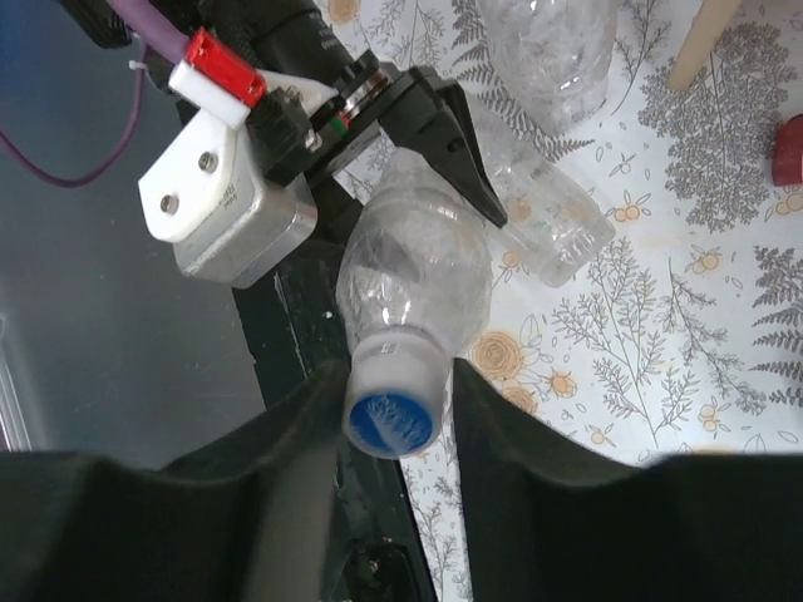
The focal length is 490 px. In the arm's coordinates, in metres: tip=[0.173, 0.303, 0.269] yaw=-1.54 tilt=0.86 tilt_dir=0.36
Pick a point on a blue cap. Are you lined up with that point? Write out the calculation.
Blue cap: pixel (392, 425)
Where the gripper would land if lowered vertically: (397, 369)
Error right in the image ≈ 0.003 m
Error up in the image ≈ -0.014 m
Image right, in the arm's axes = (cos(yaw), sin(yaw)) = (cos(-1.54), sin(-1.54)) = (0.031, -1.000)
Image up, in the arm's axes = (-sin(yaw), cos(yaw)) = (1.000, 0.031)
Move = error right · image right + error up · image up = 0.003 · (0.031, -1.000) + (-0.014) · (1.000, 0.031) = (-0.014, -0.003) m
Goal = tip + move = (0.173, 0.303) + (-0.014, -0.003) = (0.159, 0.300) m
Distance to move = √((-0.014)² + (-0.003)²) = 0.014 m
Lined up (within 0.02 m)? 0.014 < 0.02, so yes
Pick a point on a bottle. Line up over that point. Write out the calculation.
Bottle: pixel (414, 281)
Where the gripper would land if lowered vertically: (397, 369)
Error right in the image ≈ -0.002 m
Error up in the image ≈ 0.026 m
Image right, in the arm's axes = (cos(yaw), sin(yaw)) = (cos(-1.54), sin(-1.54)) = (0.031, -1.000)
Image up, in the arm's axes = (-sin(yaw), cos(yaw)) = (1.000, 0.031)
Move = error right · image right + error up · image up = -0.002 · (0.031, -1.000) + 0.026 · (1.000, 0.031) = (0.026, 0.003) m
Goal = tip + move = (0.173, 0.303) + (0.026, 0.003) = (0.199, 0.306) m
Distance to move = √(0.026² + 0.003²) = 0.026 m
Lined up before the move (within 0.02 m)? 0.026 ≥ 0.02, so no
